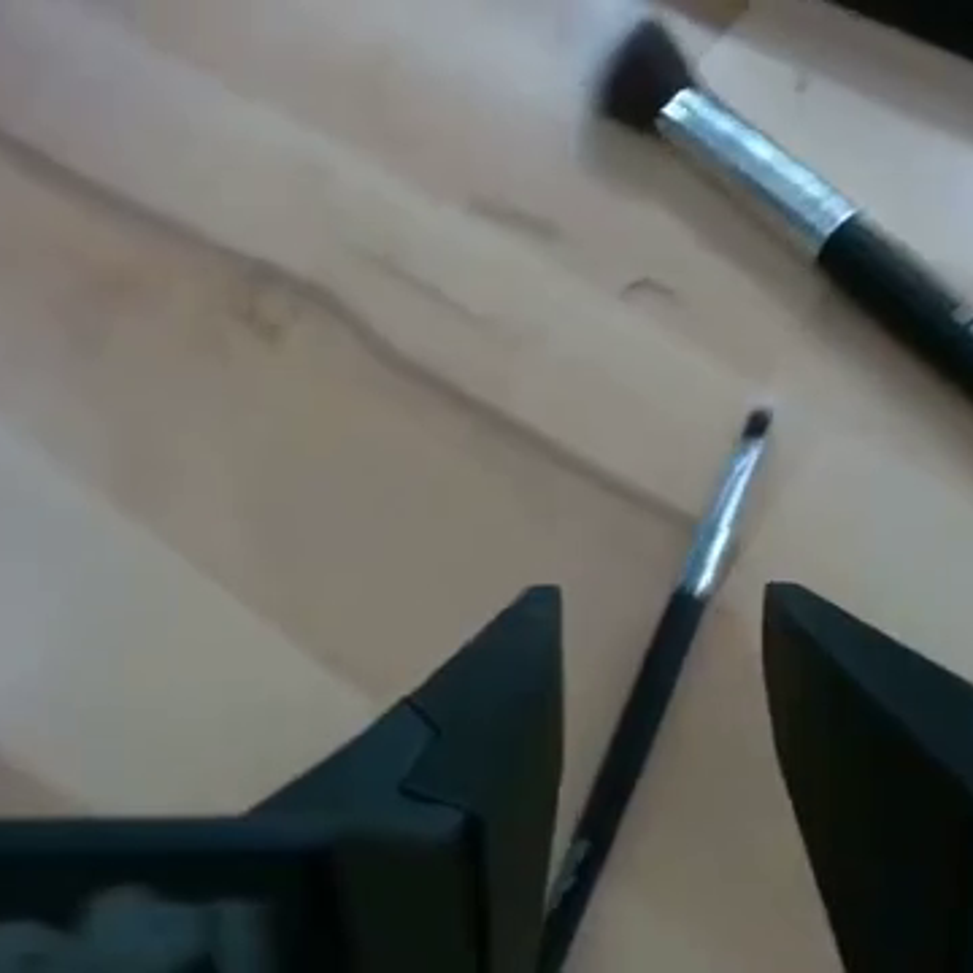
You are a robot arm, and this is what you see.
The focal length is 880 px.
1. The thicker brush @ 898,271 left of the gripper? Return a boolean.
false
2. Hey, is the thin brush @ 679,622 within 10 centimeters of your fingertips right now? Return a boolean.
true
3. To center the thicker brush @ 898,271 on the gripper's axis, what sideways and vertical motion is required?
4.6 centimeters to the right, 3.4 centimeters up
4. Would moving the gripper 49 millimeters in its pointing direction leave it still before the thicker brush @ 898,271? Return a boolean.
true
